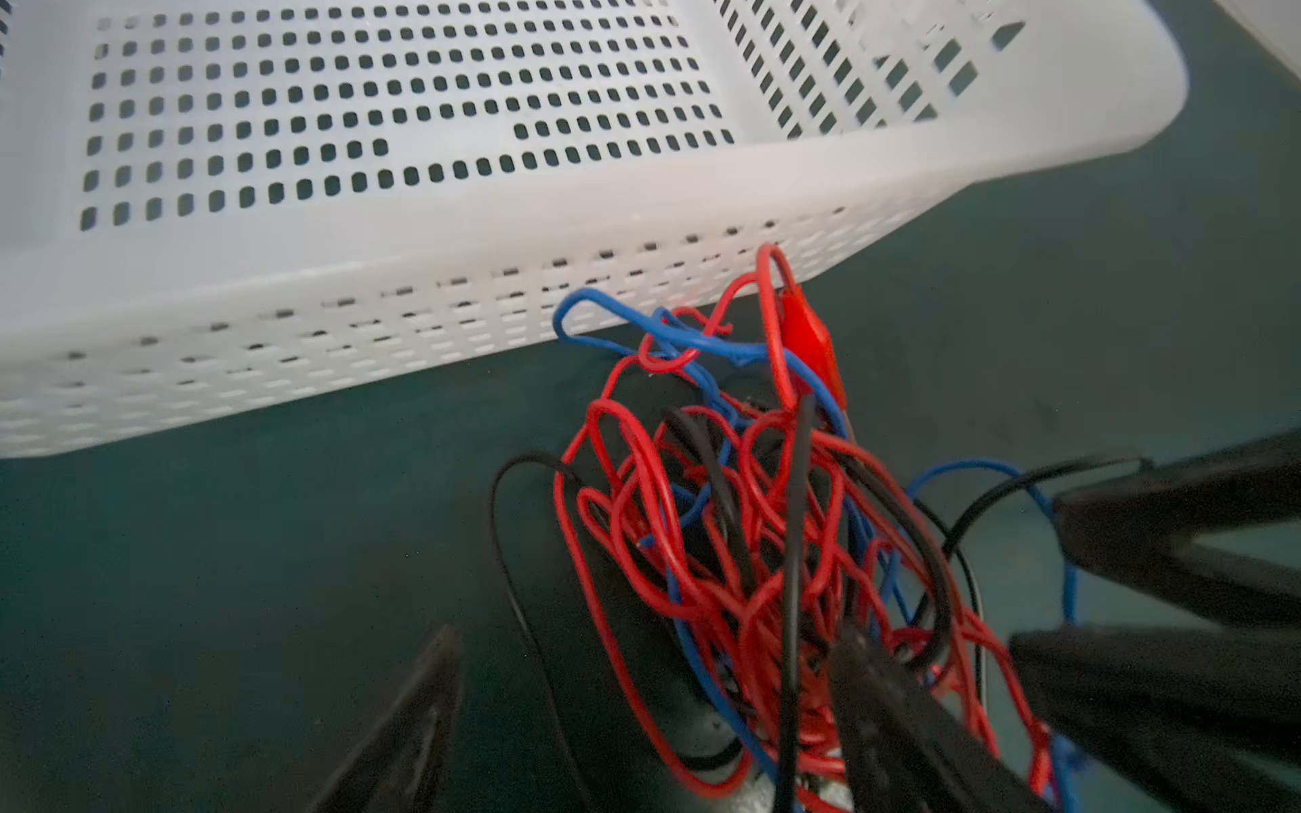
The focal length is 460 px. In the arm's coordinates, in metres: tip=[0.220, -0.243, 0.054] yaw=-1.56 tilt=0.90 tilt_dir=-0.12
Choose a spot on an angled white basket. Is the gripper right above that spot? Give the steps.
Angled white basket: pixel (390, 213)
Where the gripper would land: (614, 644)
Offset right in the picture ≈ -0.041 m
Offset up in the picture ≈ 0.054 m
Picture right, in the arm's axes = (cos(yaw), sin(yaw)) = (cos(-1.56), sin(-1.56)) = (0.011, -1.000)
Picture up, in the arm's axes = (-sin(yaw), cos(yaw)) = (1.000, 0.011)
Move = offset right * picture right + offset up * picture up = -0.041 * (0.011, -1.000) + 0.054 * (1.000, 0.011) = (0.054, 0.042) m
Goal = tip + move = (0.220, -0.243) + (0.054, 0.042) = (0.274, -0.201) m
Distance to move = sqrt(0.054^2 + 0.042^2) = 0.068 m
Lined up (within 0.02 m)? 0.068 >= 0.02, so no
